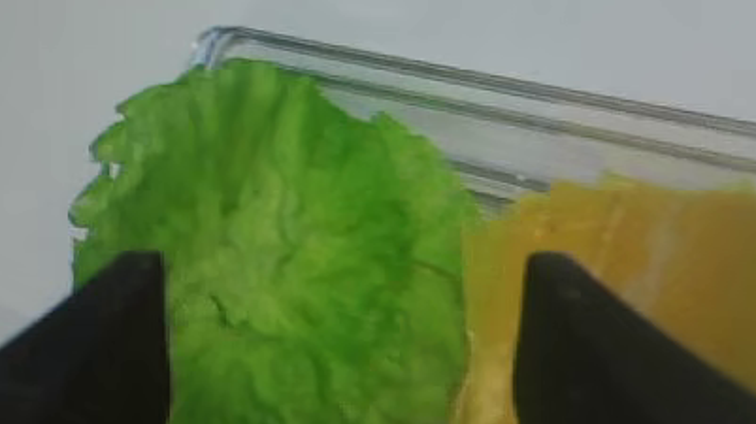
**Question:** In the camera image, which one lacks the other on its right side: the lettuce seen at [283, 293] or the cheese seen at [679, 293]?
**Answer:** the cheese

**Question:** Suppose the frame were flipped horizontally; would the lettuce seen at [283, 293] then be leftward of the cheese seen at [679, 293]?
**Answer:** no

